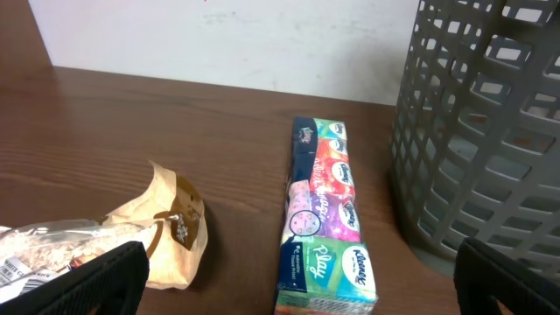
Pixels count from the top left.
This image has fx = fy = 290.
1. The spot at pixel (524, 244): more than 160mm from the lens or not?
Yes
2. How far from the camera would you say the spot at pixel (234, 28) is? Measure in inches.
21.9in, roughly.
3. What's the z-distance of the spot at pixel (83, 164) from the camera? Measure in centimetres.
Close to 36.8cm.
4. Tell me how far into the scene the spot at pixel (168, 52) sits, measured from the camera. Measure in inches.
About 23.4in.
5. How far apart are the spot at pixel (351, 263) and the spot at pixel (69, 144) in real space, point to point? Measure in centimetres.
It comes to 41.3cm.
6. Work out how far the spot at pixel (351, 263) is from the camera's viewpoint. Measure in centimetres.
Roughly 21.6cm from the viewpoint.
